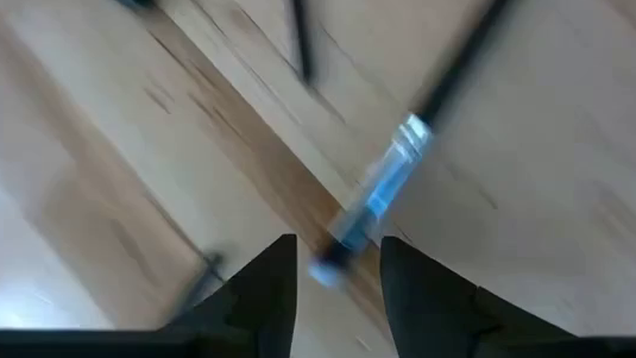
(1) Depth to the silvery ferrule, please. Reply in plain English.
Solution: Estimated at 118 mm.
